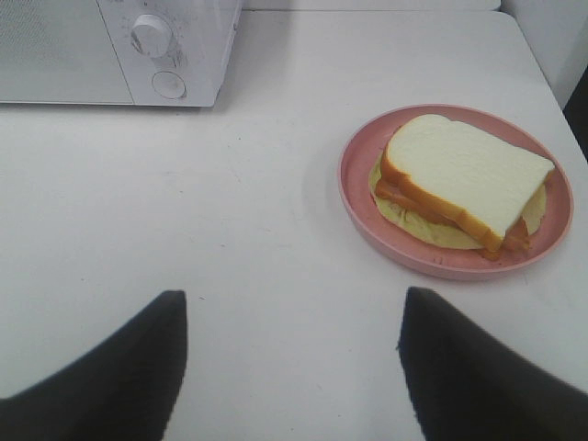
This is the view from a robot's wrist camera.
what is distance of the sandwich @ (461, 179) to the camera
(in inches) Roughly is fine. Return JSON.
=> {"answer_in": 15}
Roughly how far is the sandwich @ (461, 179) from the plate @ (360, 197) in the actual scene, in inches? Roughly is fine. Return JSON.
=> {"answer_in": 4}
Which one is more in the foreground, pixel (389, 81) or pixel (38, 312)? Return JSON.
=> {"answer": "pixel (38, 312)"}
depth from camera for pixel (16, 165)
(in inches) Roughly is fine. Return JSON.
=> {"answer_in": 19}
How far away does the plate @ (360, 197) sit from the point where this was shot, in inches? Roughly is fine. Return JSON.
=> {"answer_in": 17}
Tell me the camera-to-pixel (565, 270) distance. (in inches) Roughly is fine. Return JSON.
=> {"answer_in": 16}
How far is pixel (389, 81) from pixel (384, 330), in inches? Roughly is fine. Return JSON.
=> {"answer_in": 13}
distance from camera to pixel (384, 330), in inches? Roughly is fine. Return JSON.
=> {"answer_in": 14}
